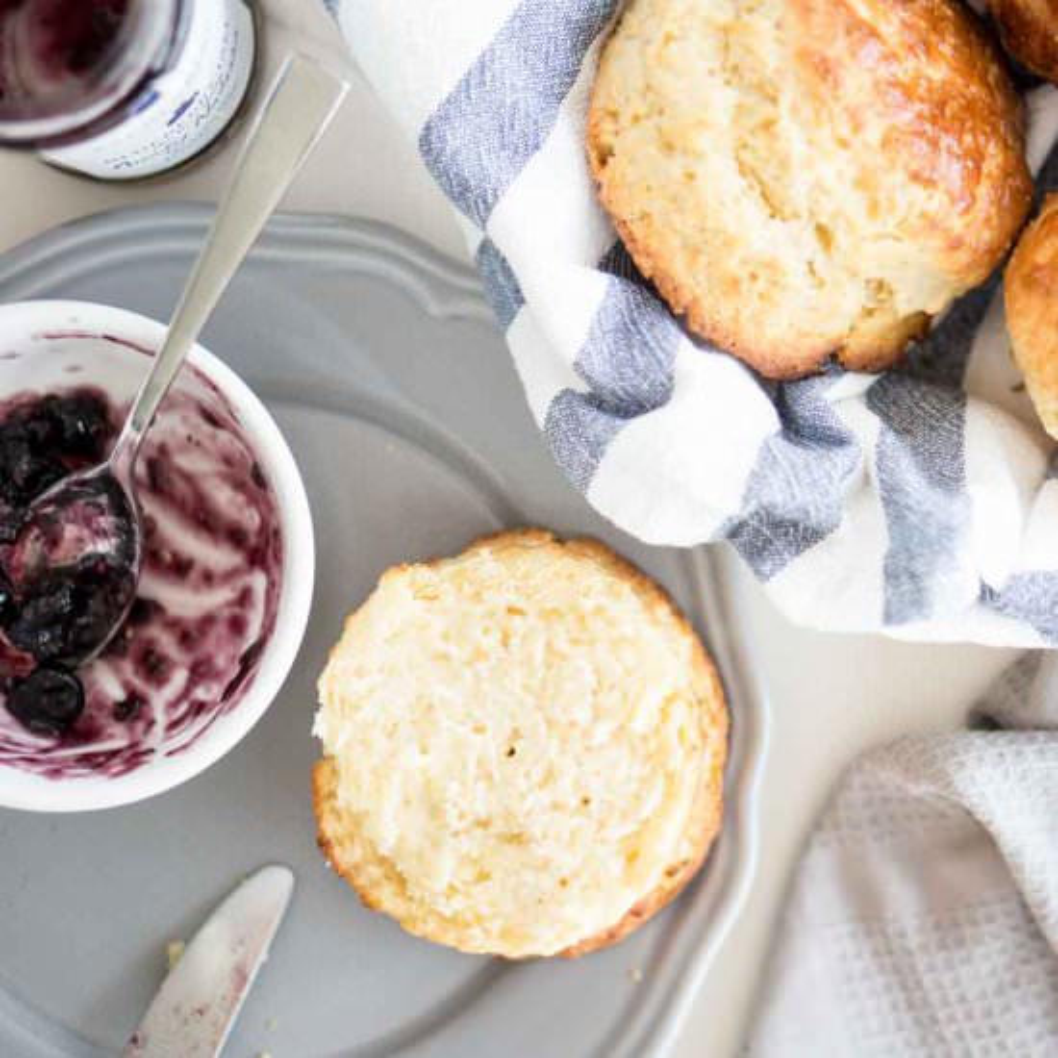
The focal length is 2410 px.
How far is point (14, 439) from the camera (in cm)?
43.9
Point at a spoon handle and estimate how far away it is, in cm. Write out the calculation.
Location: (239, 220)
Opposite edges: (116, 462), (320, 66)
Apparent size = √((320 − 116)² + (462 − 66)²) = 445 px
Real size ≈ 7.5 cm
Distance from the camera = focal length × real size / apparent size = 2410 × 7.5 / 445 = 40.6 cm
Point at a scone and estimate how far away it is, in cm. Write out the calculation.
Location: (518, 747)
Opposite edges: (483, 951), (553, 539)
Apparent size = √((553 − 483)² + (951 − 539)²) = 418 px
Real size ≈ 7.6 cm
Distance from the camera = focal length × real size / apparent size = 2410 × 7.6 / 418 = 43.8 cm
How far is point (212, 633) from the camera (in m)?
0.446
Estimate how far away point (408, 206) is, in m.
0.459
